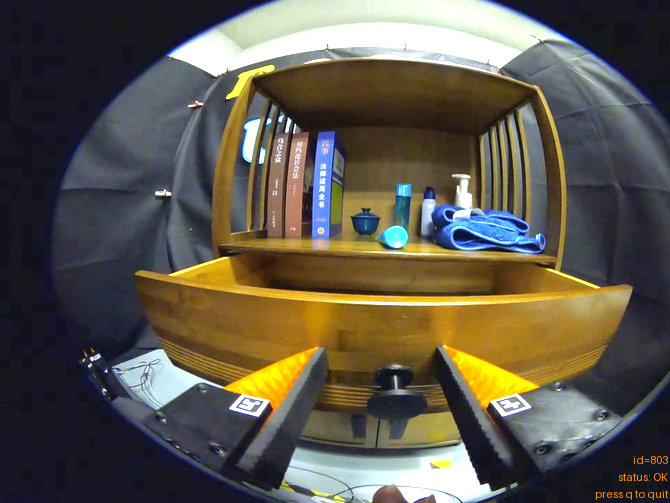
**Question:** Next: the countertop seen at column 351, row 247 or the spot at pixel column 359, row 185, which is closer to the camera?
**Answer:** the countertop seen at column 351, row 247

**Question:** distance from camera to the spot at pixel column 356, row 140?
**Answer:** 0.584 metres

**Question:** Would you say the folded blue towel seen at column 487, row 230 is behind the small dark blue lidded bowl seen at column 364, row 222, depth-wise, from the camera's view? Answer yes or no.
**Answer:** no

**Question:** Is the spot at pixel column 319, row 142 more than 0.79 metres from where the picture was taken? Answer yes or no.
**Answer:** no

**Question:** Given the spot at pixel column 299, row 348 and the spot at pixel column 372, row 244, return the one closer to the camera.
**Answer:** the spot at pixel column 299, row 348

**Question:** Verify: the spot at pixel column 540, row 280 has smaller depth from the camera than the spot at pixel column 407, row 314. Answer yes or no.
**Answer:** no

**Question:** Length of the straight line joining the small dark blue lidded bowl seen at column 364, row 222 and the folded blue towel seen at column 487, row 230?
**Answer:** 0.278 metres

